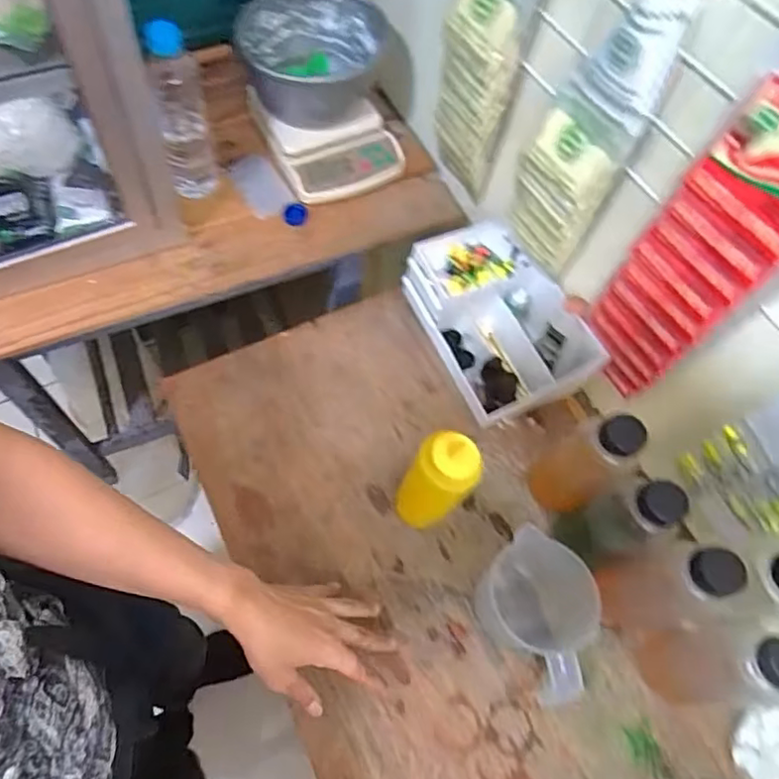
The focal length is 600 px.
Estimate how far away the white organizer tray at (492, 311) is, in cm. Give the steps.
Opposite edges: (448, 232), (549, 403)
Actual size ≈ 25.5 cm
Size in the image = √((549 − 448)² + (403 − 232)²) = 199 px
Distance from the camera = focal length × actual size ÷ size in the image = 600 × 25.5 ÷ 199 = 76.9 cm
